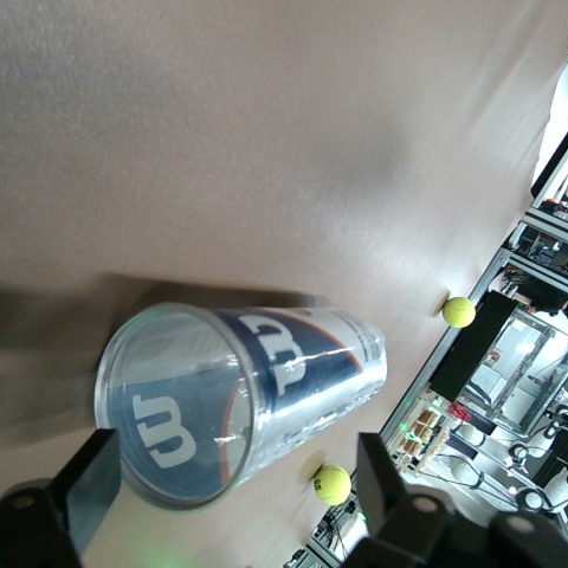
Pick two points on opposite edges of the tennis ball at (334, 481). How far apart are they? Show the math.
Actual size ≈ 6.5 cm
Opposite edges: (319, 497), (345, 471)
Size in the image = √((345 − 319)² + (497 − 471)²) = 37 px
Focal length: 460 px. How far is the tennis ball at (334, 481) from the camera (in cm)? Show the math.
Distance = focal length × actual size / size in the image = 460 × 6.5 / 37 = 80.8 cm
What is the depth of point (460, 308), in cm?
99.7
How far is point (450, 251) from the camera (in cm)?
70.0
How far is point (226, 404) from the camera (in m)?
0.20
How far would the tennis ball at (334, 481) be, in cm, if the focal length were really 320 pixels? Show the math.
Distance = focal length × actual size / size in the image = 320 × 6.5 / 37 = 56.2 cm
